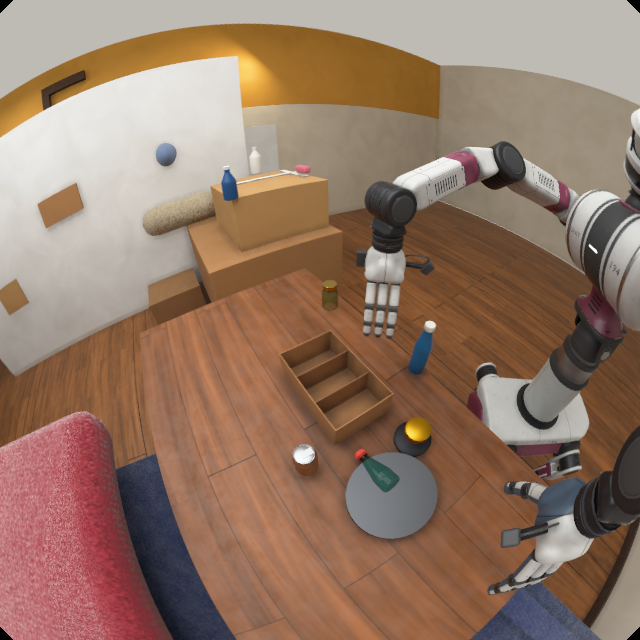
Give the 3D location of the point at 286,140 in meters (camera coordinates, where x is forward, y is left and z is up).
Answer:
(2.665, 0.398, 2.135)

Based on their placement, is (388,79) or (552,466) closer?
(552,466)

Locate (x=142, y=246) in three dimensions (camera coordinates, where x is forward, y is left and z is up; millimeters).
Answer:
(1821, 1473, 610)

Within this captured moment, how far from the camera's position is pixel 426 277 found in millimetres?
2327

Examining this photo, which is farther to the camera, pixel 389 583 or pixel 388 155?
pixel 388 155

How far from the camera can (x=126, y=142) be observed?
1.284 meters

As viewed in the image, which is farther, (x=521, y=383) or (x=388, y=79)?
(x=388, y=79)

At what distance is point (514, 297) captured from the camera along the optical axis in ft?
6.809

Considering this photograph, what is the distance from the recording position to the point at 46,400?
1.290 m

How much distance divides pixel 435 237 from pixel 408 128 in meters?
2.078

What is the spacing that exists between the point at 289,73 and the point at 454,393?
353.0cm

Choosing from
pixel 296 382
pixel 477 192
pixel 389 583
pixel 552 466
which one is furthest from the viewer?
pixel 477 192

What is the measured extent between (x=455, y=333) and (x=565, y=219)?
1389 mm

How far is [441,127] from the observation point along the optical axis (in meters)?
3.573

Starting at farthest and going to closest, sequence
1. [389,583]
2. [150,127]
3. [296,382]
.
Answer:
[150,127]
[296,382]
[389,583]

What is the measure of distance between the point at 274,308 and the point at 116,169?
1805mm

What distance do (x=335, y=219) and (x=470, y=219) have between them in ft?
7.443

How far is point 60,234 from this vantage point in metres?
1.307

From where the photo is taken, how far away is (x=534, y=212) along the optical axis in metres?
2.921

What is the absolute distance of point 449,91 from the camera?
9.867 ft

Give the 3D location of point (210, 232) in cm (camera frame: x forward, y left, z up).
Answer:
(175.0, 79.2, 63.3)

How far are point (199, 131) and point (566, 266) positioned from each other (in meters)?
4.645

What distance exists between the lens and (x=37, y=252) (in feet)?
4.014
